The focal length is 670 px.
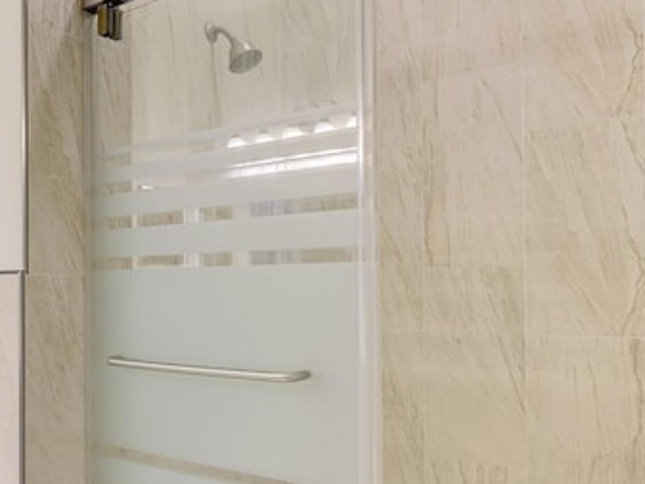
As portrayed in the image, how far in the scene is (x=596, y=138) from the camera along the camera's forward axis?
2.13 metres

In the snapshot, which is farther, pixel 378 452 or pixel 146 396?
pixel 146 396

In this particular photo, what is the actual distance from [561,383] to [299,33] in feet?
4.44

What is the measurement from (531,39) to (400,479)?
1.46m

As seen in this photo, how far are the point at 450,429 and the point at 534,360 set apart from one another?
35 cm

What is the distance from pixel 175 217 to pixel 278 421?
0.53 meters

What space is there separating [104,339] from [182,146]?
531mm

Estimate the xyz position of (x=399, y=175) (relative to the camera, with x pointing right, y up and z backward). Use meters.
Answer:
(0.25, 0.22, -2.35)

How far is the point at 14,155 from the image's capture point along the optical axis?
153cm

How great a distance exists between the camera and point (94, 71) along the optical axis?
5.53ft

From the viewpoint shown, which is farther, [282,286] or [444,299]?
[444,299]

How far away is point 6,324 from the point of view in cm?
148

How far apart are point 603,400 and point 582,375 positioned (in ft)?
0.29

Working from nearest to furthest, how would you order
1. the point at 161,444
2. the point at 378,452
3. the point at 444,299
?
the point at 378,452 < the point at 161,444 < the point at 444,299

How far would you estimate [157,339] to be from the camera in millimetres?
1542

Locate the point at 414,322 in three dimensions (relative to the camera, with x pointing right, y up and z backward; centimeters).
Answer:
(30, -27, -230)

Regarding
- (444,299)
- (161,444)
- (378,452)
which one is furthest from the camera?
(444,299)

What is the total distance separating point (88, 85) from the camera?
5.54 feet

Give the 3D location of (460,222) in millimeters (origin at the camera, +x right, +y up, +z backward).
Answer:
(431, 56, -2261)

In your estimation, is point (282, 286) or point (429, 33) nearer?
point (282, 286)

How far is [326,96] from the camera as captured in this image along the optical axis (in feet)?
4.42

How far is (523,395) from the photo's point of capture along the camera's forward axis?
84.8 inches

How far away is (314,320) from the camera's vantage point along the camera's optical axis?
4.37 feet
